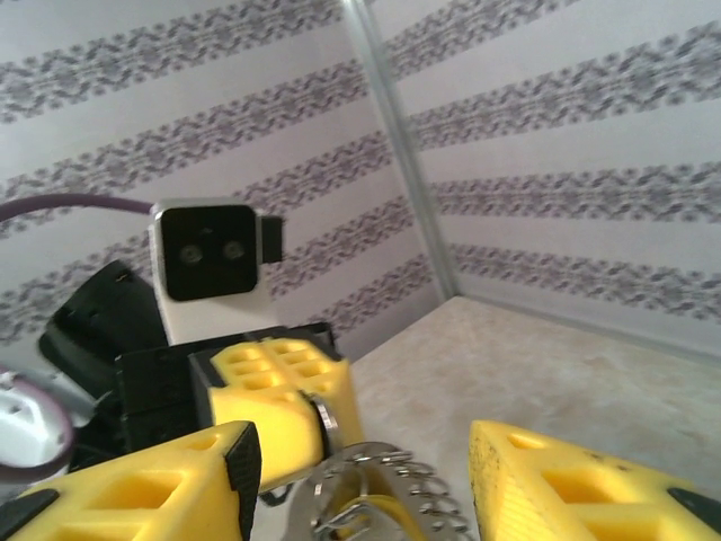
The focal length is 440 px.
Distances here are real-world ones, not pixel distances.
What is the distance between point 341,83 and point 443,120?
200 mm

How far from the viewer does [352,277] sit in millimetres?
879

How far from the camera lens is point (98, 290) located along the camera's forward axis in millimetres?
241

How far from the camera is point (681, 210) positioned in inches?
20.09

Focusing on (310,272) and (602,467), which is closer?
(602,467)

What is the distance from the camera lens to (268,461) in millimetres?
133

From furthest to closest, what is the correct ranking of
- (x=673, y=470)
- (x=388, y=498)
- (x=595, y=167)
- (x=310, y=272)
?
1. (x=310, y=272)
2. (x=595, y=167)
3. (x=673, y=470)
4. (x=388, y=498)

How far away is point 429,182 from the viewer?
0.887m

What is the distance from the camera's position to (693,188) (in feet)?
1.602

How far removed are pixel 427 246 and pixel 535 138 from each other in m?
0.357

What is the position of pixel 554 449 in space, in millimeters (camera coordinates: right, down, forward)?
(34, 30, 76)

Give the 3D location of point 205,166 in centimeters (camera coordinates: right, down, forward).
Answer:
(-25.3, -17.8, 72.1)

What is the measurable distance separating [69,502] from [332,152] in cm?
80.4

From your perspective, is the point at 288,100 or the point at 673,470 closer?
the point at 673,470

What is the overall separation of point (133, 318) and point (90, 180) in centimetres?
51.3

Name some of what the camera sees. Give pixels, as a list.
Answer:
- keyring (389, 472)

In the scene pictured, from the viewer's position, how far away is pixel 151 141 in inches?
26.75

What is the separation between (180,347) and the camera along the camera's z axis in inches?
7.38
